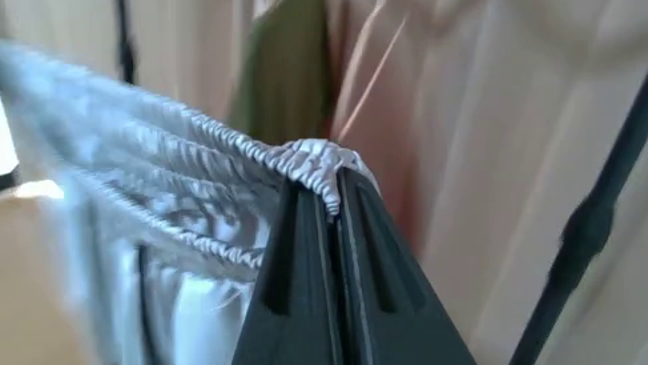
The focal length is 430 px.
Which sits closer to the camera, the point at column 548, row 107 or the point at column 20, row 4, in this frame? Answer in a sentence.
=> Pretty sure it's the point at column 548, row 107.
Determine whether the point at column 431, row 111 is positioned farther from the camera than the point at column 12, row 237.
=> no
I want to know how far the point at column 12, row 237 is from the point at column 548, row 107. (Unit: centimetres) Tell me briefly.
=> About 172.9 centimeters.
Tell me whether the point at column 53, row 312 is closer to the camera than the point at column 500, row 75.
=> no
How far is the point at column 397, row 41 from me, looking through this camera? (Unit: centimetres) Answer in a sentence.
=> That's 61.7 centimeters.
